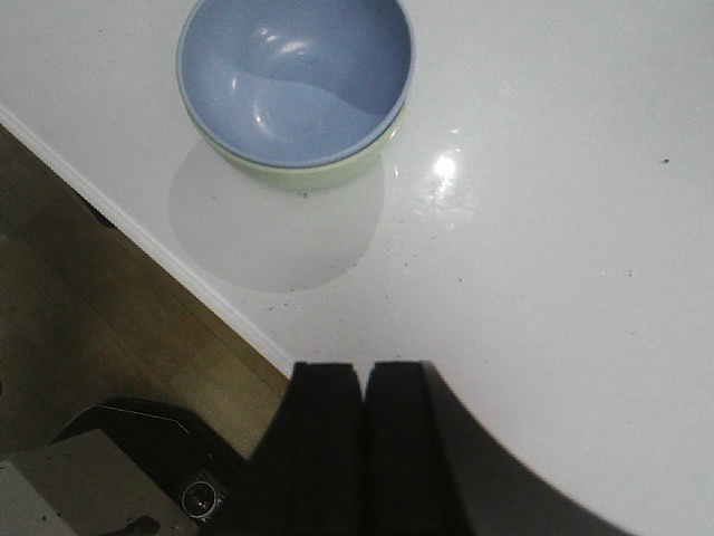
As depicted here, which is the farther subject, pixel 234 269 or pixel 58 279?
pixel 58 279

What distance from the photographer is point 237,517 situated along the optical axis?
72 millimetres

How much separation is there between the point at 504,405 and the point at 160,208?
242mm

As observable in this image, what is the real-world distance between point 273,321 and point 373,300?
2.38 inches

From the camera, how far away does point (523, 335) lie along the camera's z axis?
326 millimetres

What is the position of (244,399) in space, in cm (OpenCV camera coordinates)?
(-20.5, 27.2, 104.0)

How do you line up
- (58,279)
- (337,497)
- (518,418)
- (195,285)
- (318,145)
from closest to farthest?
(337,497) → (518,418) → (195,285) → (318,145) → (58,279)

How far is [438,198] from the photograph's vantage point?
0.362m

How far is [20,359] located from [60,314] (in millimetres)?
106

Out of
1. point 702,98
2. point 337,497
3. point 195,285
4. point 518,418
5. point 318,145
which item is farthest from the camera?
point 702,98

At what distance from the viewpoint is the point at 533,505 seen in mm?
73

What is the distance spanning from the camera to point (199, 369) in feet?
3.481

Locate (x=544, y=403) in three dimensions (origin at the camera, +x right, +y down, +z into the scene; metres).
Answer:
(0.108, 0.083, 0.311)

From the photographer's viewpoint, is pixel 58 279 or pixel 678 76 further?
pixel 58 279

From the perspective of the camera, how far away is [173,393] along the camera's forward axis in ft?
3.417

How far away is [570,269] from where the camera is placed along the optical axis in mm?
344

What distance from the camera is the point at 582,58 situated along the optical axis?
0.413 metres

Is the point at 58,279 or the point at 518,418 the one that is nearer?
the point at 518,418

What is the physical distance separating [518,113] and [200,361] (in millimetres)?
850

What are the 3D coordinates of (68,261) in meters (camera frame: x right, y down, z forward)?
(-0.589, 0.014, 1.145)

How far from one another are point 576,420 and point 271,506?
27.6 cm

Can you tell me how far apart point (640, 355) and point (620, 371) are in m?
0.016

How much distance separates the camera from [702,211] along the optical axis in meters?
0.362
